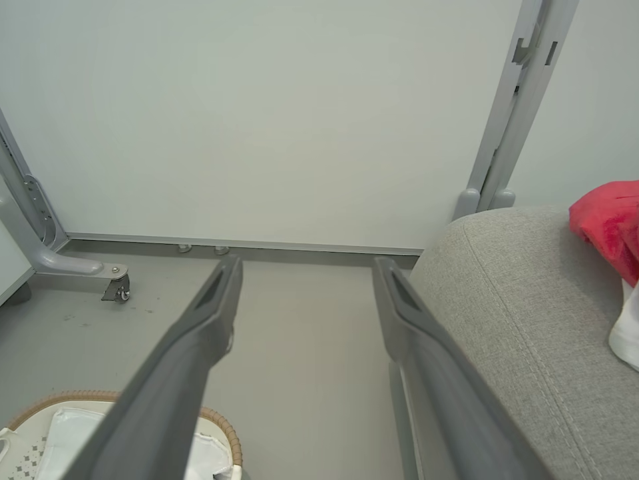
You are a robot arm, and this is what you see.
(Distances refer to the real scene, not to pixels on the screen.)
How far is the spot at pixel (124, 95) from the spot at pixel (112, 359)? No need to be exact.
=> As the crow flies, the spot at pixel (124, 95) to the spot at pixel (112, 359) is 50 cm.
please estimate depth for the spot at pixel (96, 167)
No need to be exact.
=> The photo places the spot at pixel (96, 167) at a depth of 66 cm.
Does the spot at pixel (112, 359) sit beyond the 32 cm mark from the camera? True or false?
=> true
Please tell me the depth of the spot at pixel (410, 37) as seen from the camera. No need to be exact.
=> Measured from the camera, the spot at pixel (410, 37) is 52 cm away.
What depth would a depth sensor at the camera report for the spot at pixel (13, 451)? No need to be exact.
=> The distance from the camera to the spot at pixel (13, 451) comes out to 34 cm.
